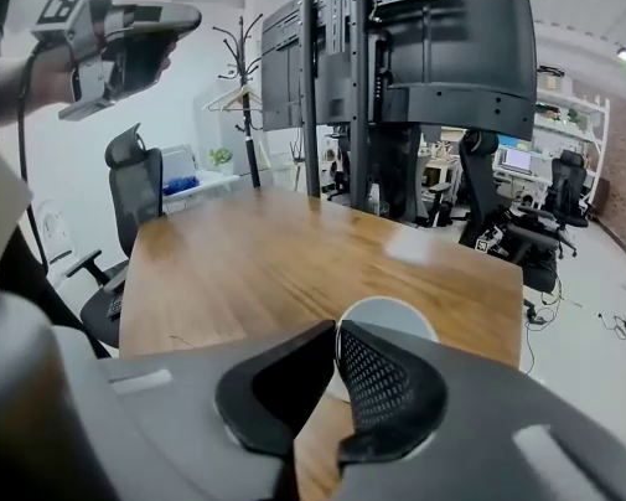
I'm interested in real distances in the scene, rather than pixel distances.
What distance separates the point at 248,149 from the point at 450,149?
6.481 feet

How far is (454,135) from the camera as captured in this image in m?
1.775

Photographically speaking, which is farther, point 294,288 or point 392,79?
point 392,79

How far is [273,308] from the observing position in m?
0.254

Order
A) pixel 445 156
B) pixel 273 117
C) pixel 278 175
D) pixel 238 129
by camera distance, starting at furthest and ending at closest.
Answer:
pixel 278 175, pixel 445 156, pixel 238 129, pixel 273 117

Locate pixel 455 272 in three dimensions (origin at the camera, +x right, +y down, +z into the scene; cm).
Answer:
(23.4, 4.1, 25.5)

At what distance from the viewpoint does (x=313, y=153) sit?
581 millimetres

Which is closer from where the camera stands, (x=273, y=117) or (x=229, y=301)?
(x=229, y=301)

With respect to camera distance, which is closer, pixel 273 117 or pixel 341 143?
pixel 273 117

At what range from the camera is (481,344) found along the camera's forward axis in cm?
15.4

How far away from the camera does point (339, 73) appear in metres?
0.449

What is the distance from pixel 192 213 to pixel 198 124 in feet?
4.377

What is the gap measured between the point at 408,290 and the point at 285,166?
2168 mm

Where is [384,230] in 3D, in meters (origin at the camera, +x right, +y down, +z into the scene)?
(0.163, -0.046, 0.400)

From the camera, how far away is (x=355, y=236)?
39.0 centimetres

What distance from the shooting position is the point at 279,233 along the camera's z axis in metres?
0.434

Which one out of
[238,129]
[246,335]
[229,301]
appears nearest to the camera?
[246,335]

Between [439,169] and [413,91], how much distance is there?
167.5 centimetres

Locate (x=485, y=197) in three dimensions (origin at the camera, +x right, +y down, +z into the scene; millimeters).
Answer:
(870, -257, 683)

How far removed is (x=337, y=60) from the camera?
1.395ft

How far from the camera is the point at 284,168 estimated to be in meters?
2.091

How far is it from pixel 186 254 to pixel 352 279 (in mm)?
369

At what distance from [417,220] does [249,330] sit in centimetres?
106.3
